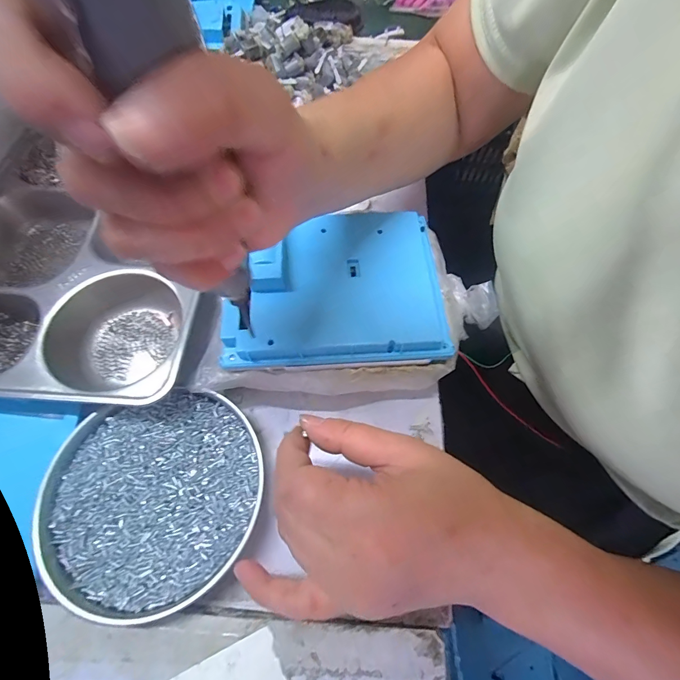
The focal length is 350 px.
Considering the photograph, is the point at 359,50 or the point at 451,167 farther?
the point at 359,50

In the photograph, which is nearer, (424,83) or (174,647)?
(174,647)

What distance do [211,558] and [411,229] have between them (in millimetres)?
272

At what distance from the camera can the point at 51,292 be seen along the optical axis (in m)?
0.274

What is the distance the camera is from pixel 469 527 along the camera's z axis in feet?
0.488

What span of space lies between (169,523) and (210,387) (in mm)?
90

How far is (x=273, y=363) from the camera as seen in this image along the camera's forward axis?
0.239 metres

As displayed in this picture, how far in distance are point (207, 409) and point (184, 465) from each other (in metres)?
0.040

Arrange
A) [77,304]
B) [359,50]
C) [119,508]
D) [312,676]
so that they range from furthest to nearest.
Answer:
[359,50] > [77,304] > [119,508] > [312,676]

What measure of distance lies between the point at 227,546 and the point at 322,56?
542mm

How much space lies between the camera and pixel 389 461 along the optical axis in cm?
16.9

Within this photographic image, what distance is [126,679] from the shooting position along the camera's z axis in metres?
0.194

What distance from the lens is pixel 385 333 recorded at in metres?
0.238

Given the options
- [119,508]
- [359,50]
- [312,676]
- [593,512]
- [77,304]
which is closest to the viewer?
[312,676]

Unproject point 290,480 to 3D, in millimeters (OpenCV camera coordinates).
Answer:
(-22, 63, 155)

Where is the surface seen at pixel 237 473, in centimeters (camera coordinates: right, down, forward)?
(-7.1, 9.3, 24.1)

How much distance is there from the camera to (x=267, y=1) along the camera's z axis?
54.6 centimetres

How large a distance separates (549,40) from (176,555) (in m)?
0.377

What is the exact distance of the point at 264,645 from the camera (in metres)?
0.203

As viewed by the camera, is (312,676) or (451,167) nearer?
(312,676)

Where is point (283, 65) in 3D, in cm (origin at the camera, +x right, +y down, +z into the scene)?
(-6.9, -33.7, 42.7)

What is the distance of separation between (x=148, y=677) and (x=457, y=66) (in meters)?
0.433

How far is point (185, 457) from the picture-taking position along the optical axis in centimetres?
24.5
